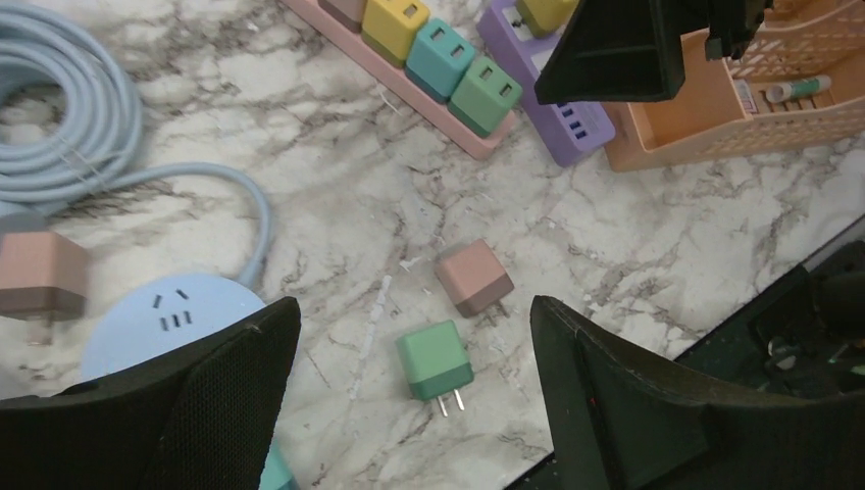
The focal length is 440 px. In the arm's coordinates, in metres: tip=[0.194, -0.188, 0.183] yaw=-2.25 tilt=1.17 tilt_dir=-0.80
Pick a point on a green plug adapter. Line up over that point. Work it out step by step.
Green plug adapter: at (437, 366)
Spot straight below the gripper: (355, 341)
Offset right in the image ≈ 0.052 m
Offset up in the image ≈ -0.017 m
Image right, in the arm's axes = (cos(yaw), sin(yaw)) = (cos(-2.25), sin(-2.25)) = (-0.628, -0.778)
Image up, in the arm's axes = (-sin(yaw), cos(yaw)) = (0.778, -0.628)
Move = offset right × image right + offset up × image up = 0.052 × (-0.628, -0.778) + (-0.017) × (0.778, -0.628) = (-0.046, -0.030) m
Target = tip + move = (0.194, -0.188) + (-0.046, -0.030) = (0.148, -0.218) m
Distance to move = √((-0.046)² + (-0.030)²) = 0.055 m
Lined up before moving (within 0.02 m)? 0.055 ≥ 0.02, so no
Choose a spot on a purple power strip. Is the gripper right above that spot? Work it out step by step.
Purple power strip: at (571, 125)
Spot straight below the gripper: (355, 341)
Offset right in the image ≈ 0.172 m
Offset up in the image ≈ 0.181 m
Image right, in the arm's axes = (cos(yaw), sin(yaw)) = (cos(-2.25), sin(-2.25)) = (-0.628, -0.778)
Image up, in the arm's axes = (-sin(yaw), cos(yaw)) = (0.778, -0.628)
Move = offset right × image right + offset up × image up = 0.172 × (-0.628, -0.778) + 0.181 × (0.778, -0.628) = (0.033, -0.247) m
Target = tip + move = (0.194, -0.188) + (0.033, -0.247) = (0.227, -0.435) m
Distance to move = √(0.033² + (-0.247)²) = 0.249 m
Lined up (within 0.02 m)? 0.249 ≥ 0.02, so no
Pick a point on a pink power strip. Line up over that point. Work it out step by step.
Pink power strip: at (478, 147)
Spot straight below the gripper: (355, 341)
Offset right in the image ≈ 0.089 m
Offset up in the image ≈ 0.152 m
Image right, in the arm's axes = (cos(yaw), sin(yaw)) = (cos(-2.25), sin(-2.25)) = (-0.628, -0.778)
Image up, in the arm's axes = (-sin(yaw), cos(yaw)) = (0.778, -0.628)
Move = offset right × image right + offset up × image up = 0.089 × (-0.628, -0.778) + 0.152 × (0.778, -0.628) = (0.062, -0.165) m
Target = tip + move = (0.194, -0.188) + (0.062, -0.165) = (0.256, -0.353) m
Distance to move = √(0.062² + (-0.165)²) = 0.176 m
Lined up before moving (within 0.02 m)? 0.176 ≥ 0.02, so no
